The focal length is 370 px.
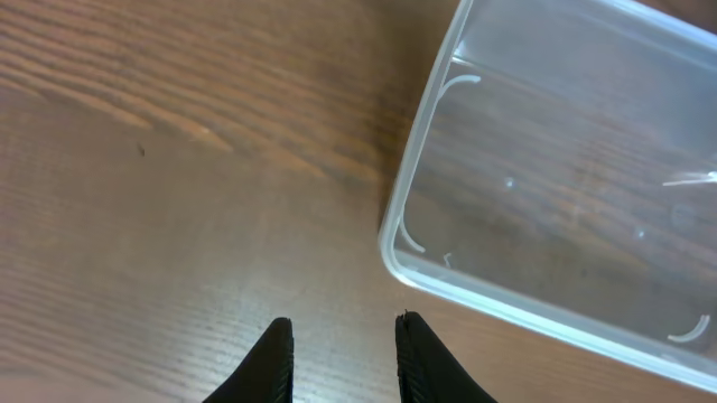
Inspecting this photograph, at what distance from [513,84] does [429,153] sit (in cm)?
9.3

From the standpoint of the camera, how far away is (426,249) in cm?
27.9

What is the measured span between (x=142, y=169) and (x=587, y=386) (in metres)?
0.377

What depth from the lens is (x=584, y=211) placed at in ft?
0.965

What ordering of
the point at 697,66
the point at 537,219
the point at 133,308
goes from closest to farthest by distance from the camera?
the point at 133,308 → the point at 537,219 → the point at 697,66

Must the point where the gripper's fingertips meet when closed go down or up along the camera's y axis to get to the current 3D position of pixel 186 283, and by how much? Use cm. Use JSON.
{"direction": "down", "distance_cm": 2.4}

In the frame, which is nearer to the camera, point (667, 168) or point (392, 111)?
point (392, 111)

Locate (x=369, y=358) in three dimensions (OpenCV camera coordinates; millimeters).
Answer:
(6, 116, 269)

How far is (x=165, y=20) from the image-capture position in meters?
0.269

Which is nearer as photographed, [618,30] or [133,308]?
[133,308]

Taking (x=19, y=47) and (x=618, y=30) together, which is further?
(x=618, y=30)

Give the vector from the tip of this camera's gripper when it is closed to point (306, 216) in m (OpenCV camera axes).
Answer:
(-0.040, -0.023, 0.175)

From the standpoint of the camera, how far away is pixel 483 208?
286 mm

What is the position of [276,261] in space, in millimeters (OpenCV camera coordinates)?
(-62, 43, 266)

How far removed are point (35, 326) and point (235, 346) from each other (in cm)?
13.5

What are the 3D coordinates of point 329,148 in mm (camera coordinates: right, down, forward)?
(-24, -41, 276)

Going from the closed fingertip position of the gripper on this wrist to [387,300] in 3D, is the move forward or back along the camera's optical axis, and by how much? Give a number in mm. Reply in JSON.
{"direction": "forward", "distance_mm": 178}

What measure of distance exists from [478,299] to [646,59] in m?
0.253

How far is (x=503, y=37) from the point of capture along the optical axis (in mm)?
297

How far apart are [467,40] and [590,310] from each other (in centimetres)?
23.9

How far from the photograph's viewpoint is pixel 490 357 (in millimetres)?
278

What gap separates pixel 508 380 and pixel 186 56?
34.6 centimetres

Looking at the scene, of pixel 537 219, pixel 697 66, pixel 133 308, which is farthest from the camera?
pixel 697 66

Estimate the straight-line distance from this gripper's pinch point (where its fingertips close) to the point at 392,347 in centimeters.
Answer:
19.2

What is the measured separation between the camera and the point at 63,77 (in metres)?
0.259

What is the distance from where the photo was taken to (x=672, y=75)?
31.1 centimetres

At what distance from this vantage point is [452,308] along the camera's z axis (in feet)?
0.911
